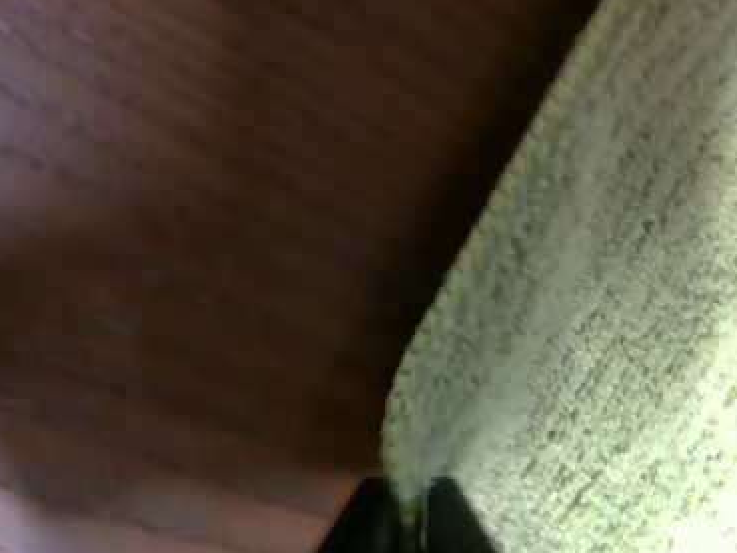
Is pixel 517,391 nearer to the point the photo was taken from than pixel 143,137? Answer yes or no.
No
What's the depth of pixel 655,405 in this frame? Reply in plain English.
Roughly 12.0 centimetres.
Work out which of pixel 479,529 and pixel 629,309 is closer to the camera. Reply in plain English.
Pixel 479,529 is the nearer one.
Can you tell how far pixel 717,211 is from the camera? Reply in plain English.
Roughly 10.8 centimetres.
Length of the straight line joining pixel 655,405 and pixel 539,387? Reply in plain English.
Approximately 2.9 centimetres.
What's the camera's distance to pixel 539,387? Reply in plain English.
Pixel 539,387 sits about 10.8 centimetres away.
